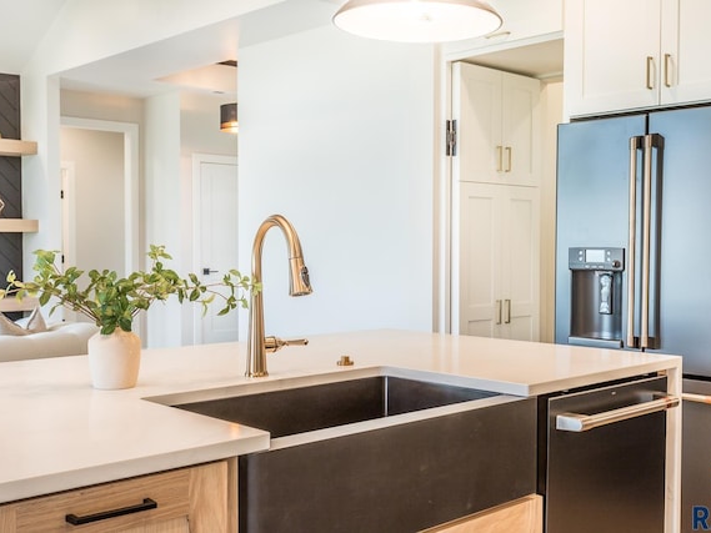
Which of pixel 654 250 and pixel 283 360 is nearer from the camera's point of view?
pixel 283 360

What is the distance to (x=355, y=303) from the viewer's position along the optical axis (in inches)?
173

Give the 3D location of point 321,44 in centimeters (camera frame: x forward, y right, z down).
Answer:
(453, -18, -121)

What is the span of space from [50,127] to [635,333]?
197 inches

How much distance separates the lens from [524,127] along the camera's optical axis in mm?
4276

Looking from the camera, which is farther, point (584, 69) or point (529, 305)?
point (529, 305)

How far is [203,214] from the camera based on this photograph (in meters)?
7.43

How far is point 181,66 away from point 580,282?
350 cm

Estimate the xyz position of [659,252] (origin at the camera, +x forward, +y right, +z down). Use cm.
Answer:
(293, 107, -5)

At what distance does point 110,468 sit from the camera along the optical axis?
118 cm

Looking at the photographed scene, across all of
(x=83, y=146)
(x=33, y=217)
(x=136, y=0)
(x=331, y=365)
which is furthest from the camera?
(x=83, y=146)

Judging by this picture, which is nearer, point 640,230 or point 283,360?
point 283,360

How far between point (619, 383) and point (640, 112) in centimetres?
138

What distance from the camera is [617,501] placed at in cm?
206

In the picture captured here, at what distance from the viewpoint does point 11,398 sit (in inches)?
65.9

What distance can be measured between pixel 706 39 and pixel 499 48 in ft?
3.23

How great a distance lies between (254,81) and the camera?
497cm

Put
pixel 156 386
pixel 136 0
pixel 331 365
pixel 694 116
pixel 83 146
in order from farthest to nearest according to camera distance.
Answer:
1. pixel 83 146
2. pixel 136 0
3. pixel 694 116
4. pixel 331 365
5. pixel 156 386

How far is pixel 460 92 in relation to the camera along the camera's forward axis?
13.0 feet

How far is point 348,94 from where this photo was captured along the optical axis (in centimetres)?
441

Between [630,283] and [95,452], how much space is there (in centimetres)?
224

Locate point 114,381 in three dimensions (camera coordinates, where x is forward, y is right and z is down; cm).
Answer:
(177, -51, 24)

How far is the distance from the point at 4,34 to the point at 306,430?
5285 mm
